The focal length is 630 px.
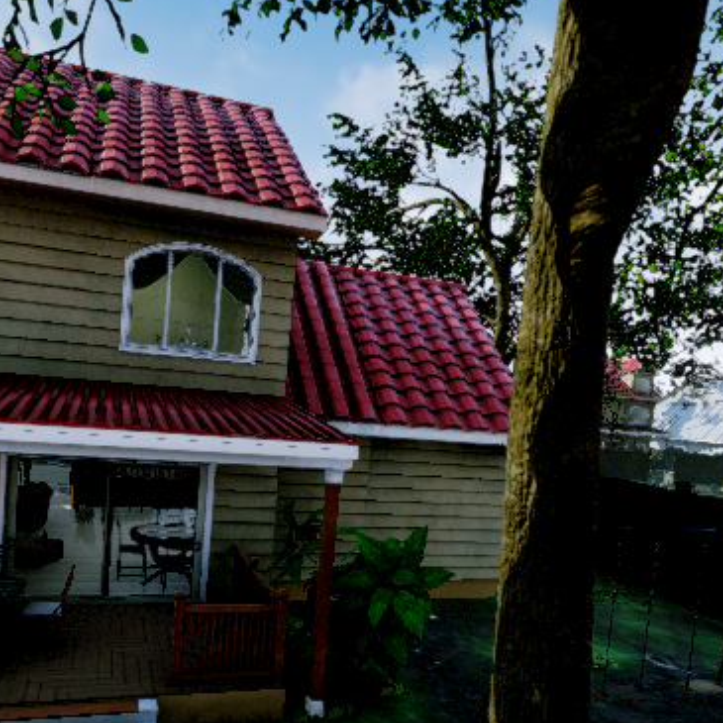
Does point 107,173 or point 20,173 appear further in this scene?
point 107,173

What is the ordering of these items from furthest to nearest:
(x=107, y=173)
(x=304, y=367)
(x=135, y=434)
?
(x=304, y=367) → (x=107, y=173) → (x=135, y=434)

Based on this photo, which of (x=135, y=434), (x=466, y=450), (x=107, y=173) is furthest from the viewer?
(x=466, y=450)

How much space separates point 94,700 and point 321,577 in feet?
8.81

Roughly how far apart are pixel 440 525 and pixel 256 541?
4.02 metres

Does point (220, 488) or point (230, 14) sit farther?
point (220, 488)

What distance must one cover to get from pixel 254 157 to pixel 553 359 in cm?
879

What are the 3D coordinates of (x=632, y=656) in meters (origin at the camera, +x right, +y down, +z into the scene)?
(4.21, 4.64, 9.80)

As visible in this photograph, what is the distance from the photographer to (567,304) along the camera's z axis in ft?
9.61

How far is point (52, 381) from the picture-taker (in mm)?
8288

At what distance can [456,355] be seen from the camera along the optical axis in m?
13.5

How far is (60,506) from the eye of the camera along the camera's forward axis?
15374 mm

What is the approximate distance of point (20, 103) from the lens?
31.7 ft

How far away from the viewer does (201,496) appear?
9.24 m

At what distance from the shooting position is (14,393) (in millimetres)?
6994

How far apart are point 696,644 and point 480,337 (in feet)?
22.9

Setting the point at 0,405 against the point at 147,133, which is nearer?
the point at 0,405

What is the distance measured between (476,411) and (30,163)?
27.1ft

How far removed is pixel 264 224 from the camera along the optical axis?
950 centimetres

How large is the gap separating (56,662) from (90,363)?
405 centimetres

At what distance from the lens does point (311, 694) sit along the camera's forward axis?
675 cm

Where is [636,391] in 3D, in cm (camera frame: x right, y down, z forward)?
(2233, 282, 5452)

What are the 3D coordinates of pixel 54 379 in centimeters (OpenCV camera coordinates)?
(-428, 26, 850)
